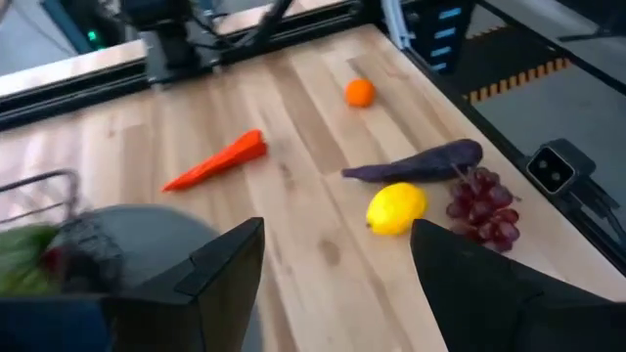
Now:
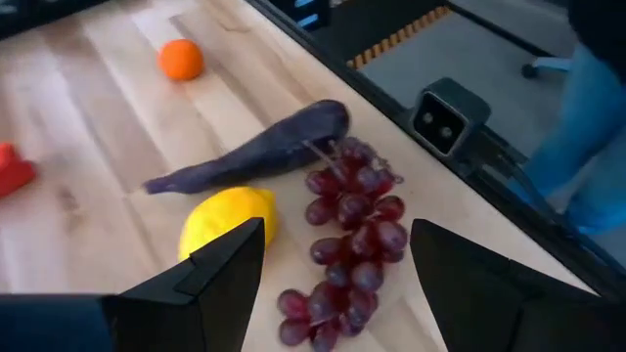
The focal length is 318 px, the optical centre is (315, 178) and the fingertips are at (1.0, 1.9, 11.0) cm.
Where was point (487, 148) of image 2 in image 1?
[587, 193]
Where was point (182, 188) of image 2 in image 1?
[366, 177]
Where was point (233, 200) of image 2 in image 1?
[405, 191]
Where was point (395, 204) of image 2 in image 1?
[513, 214]
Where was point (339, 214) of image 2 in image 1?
[470, 214]
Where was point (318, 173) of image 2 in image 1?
[459, 185]
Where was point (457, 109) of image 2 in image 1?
[568, 162]
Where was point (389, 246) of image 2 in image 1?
[506, 237]
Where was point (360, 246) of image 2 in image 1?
[485, 234]
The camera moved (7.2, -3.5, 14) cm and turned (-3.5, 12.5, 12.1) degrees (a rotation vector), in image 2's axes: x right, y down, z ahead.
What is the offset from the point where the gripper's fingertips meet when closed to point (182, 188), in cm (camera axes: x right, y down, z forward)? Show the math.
Match in image 1: (366, 177)
Lens distortion: small
Corrected for the turn = (366, 177) rotated by (3.5, -12.5, -12.1) degrees = (293, 154)
Disparity in x = 293 - 182 = 111 px
Pixels from centre = 293 - 315 = -22 px
Depth = (focal length · move right - pixels from centre · move ahead) / disparity = (318 · 7.2 - (-22) · 14) / 111 = (2289.6 - (-308)) / 111 = 2597.6 / 111 = 23.4 cm
Right of the camera = (x - centre x) · depth / focal length = (182 - 315) · 23.4 / 318 = -9.8 cm
Down from the camera = (y - centre y) · depth / focal length = (188 - 178) · 23.4 / 318 = 0.7 cm
From the fingertips = (right, down, depth) - fingertips = (-9.8, 0.7, 23.4) - (1.0, 1.9, 11.0) = (-10.8, -1.2, 12.4) cm
If I closed now, would that point be between the fingertips? no
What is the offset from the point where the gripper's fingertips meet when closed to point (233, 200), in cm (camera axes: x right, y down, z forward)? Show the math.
Match in image 1: (405, 191)
Lens distortion: small
Corrected for the turn = (405, 191) rotated by (3.5, -12.5, -12.1) degrees = (333, 160)
Disparity in x = 333 - 233 = 100 px
Pixels from centre = 333 - 315 = 18 px
Depth = (focal length · move right - pixels from centre · move ahead) / disparity = (318 · 7.2 - 18 · 14) / 100 = (2289.6 - 252) / 100 = 2037.6 / 100 = 20.4 cm
Right of the camera = (x - centre x) · depth / focal length = (233 - 315) · 20.4 / 318 = -5.3 cm
Down from the camera = (y - centre y) · depth / focal length = (200 - 178) · 20.4 / 318 = 1.4 cm
From the fingertips = (right, down, depth) - fingertips = (-5.3, 1.4, 20.4) - (1.0, 1.9, 11.0) = (-6.3, -0.5, 9.4) cm
If I closed now, would that point be between the fingertips? no
